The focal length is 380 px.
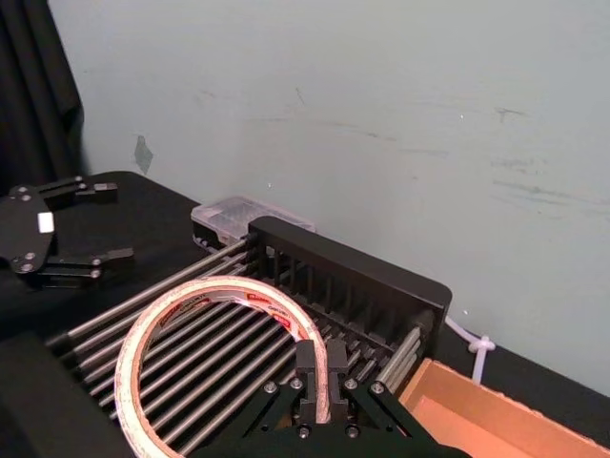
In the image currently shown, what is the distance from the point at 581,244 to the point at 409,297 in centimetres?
14.8

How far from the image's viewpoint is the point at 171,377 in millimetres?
312

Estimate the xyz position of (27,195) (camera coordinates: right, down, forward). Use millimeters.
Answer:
(-224, -31, 297)

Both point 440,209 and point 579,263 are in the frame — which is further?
point 440,209

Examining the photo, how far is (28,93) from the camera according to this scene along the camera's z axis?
2.579 feet

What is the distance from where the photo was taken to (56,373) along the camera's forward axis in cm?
22.3

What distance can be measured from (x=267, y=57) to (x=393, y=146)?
19.6 cm

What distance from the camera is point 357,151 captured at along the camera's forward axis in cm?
41.3

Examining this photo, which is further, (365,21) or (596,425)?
(365,21)

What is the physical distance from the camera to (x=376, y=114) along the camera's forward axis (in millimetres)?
383

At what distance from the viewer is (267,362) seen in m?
0.338

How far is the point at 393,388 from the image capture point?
0.266m

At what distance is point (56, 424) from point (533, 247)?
1.207 ft

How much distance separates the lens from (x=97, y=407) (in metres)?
0.205

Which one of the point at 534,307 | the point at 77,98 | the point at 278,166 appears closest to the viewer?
the point at 534,307

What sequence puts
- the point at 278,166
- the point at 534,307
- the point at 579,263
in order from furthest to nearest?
1. the point at 278,166
2. the point at 534,307
3. the point at 579,263

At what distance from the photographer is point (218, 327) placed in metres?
0.371

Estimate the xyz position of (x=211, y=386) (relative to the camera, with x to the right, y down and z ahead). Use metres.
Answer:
(-0.079, 0.126, 0.309)

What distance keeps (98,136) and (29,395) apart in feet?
2.520

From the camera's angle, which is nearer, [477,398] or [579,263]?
[477,398]

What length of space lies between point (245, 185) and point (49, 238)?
31.2 centimetres

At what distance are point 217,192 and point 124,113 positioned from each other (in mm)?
288

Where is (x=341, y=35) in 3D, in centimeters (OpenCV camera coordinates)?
(3.5, -20.1, 37.8)
